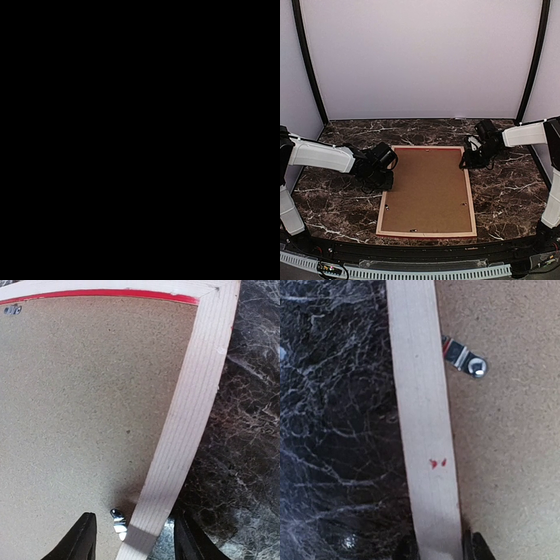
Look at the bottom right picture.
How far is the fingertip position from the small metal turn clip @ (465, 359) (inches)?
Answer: I estimate 2.7 inches.
